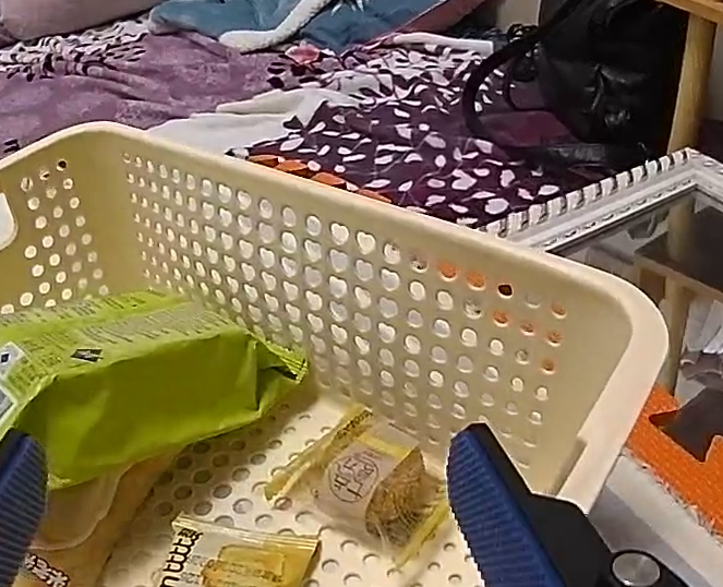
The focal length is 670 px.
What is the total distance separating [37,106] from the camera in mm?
891

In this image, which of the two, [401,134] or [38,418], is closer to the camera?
[38,418]

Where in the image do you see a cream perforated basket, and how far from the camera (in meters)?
[469,239], 0.208 meters

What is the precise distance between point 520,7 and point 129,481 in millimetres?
1052

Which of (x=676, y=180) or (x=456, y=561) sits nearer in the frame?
(x=456, y=561)

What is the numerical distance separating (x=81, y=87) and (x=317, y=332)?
2.792 ft

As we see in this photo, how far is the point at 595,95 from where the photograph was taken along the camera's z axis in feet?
2.23

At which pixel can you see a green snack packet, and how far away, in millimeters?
(109, 381), 209 millimeters

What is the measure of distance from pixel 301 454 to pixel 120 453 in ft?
0.26

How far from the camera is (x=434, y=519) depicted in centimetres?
22.5

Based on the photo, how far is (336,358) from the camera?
10.66 inches

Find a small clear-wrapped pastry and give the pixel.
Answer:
[376,484]

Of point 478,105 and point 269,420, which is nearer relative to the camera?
point 269,420

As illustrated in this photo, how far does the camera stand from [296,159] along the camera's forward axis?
706 mm

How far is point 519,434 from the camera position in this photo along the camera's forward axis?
228 mm

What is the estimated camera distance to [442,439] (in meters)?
0.25

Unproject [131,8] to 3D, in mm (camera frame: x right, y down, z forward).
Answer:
(-440, -565, 1182)

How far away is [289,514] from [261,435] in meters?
0.04

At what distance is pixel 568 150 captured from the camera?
2.137 ft

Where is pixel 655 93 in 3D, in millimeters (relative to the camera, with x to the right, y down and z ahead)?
(328, -209, 661)
